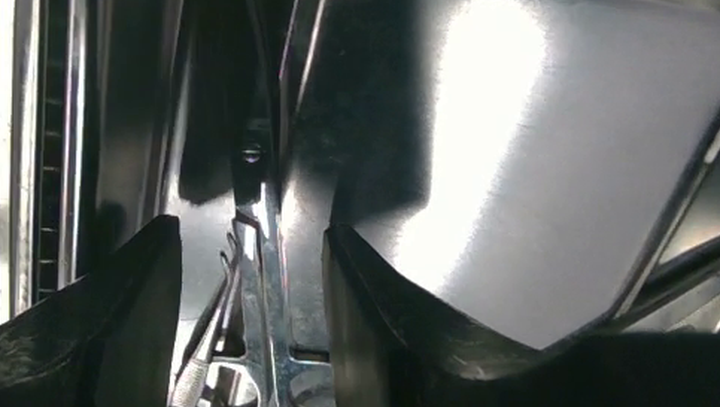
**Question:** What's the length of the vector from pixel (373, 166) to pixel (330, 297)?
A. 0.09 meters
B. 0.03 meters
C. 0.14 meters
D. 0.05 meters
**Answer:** B. 0.03 meters

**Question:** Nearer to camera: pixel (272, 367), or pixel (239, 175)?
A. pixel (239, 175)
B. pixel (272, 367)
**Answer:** A. pixel (239, 175)

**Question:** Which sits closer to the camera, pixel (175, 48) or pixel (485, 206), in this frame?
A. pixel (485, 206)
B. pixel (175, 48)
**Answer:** B. pixel (175, 48)

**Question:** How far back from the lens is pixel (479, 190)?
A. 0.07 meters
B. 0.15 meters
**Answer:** B. 0.15 meters

